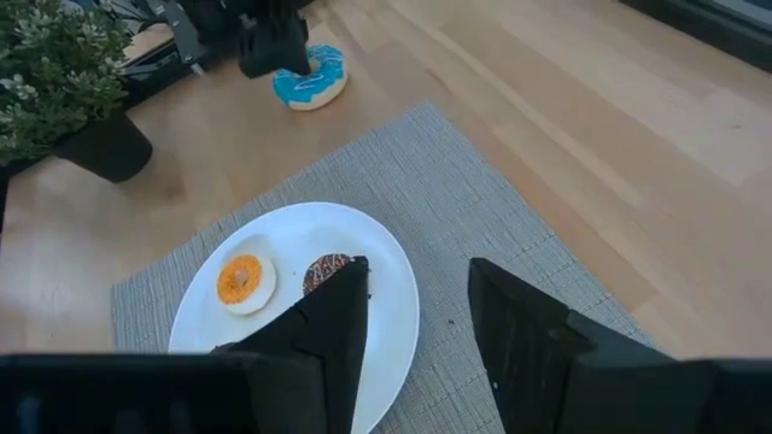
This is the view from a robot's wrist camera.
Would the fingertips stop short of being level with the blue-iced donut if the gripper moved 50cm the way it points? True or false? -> false
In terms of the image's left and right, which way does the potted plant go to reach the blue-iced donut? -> right
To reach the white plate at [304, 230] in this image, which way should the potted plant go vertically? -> down
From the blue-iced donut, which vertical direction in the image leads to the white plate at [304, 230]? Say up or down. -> down
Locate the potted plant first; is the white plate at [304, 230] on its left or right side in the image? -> right
